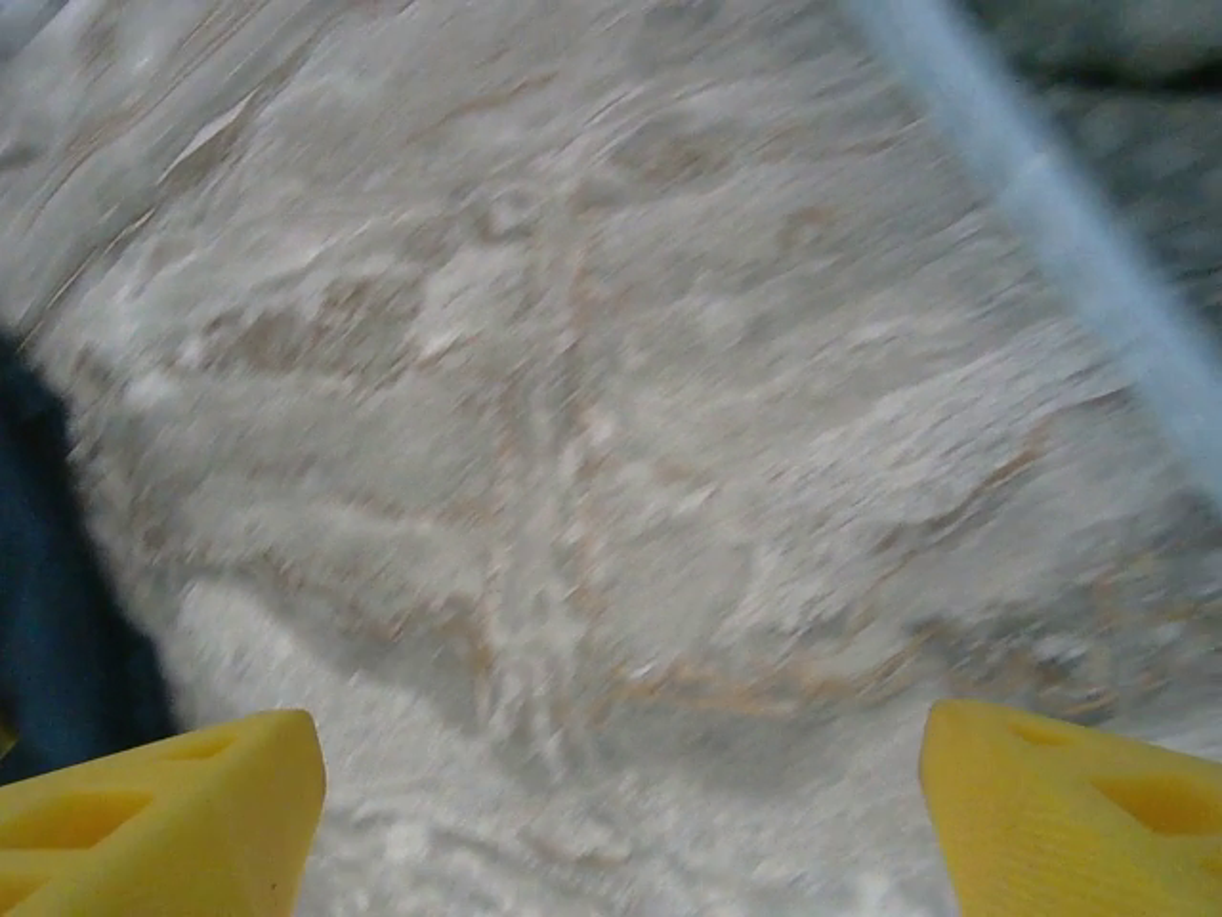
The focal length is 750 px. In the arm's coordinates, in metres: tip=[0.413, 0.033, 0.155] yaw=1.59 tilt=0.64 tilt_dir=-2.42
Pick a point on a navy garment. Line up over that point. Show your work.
Navy garment: at (83, 686)
Spot straight below the gripper: (823, 593)
Error right in the picture ≈ -0.321 m
Error up in the picture ≈ -0.055 m
Picture right, in the arm's axes = (cos(yaw), sin(yaw)) = (cos(1.59), sin(1.59)) = (-0.019, 1.000)
Picture up, in the arm's axes = (-sin(yaw), cos(yaw)) = (-1.000, -0.019)
Move = error right * picture right + error up * picture up = -0.321 * (-0.019, 1.000) + (-0.055) * (-1.000, -0.019) = (0.061, -0.320) m
New position = tip + move = (0.413, 0.033) + (0.061, -0.320) = (0.474, -0.287) m
Length of the move = sqrt(0.061^2 + (-0.320)^2) = 0.326 m
Lined up before moving (within 0.02 m)? 0.326 >= 0.02, so no
